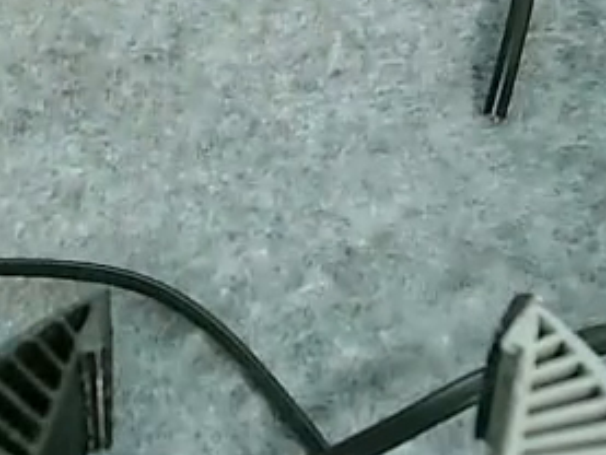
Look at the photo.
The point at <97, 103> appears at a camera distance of 230 mm.
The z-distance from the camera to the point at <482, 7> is 234 mm.
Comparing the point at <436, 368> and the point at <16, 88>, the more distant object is the point at <16, 88>.
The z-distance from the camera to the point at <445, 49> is 230 mm.
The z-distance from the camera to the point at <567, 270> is 208 mm.
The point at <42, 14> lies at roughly 242 mm from the camera.
